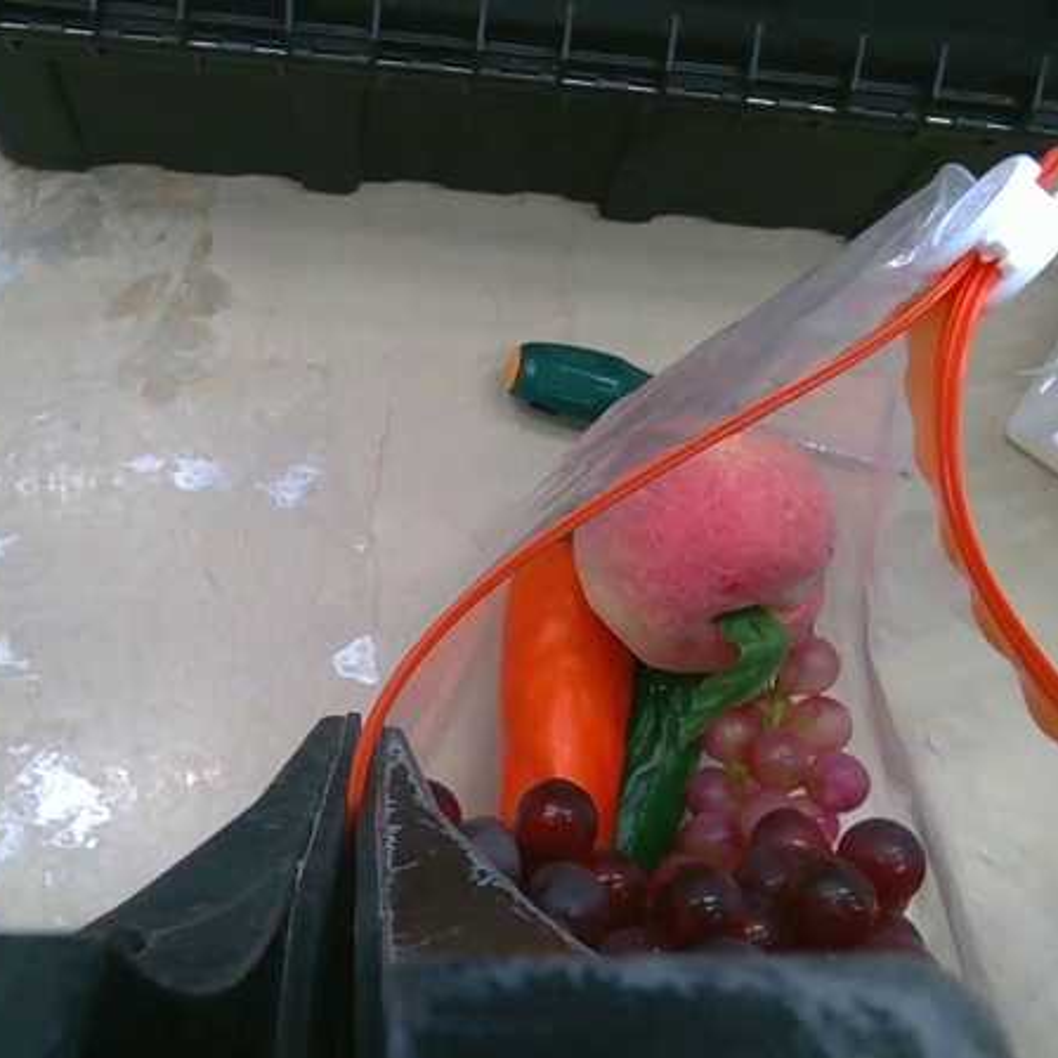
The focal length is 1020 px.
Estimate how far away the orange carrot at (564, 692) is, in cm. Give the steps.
Real size ≈ 3.8 cm
Opposite edges: (502, 689), (631, 696)
Size in pixels = √((631 - 502)² + (696 - 689)²) = 129 px
Depth = focal length × real size / size in pixels = 1020 × 3.8 / 129 = 30.0 cm
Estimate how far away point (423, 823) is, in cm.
10.2
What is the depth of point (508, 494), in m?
0.38
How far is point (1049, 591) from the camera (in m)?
0.39
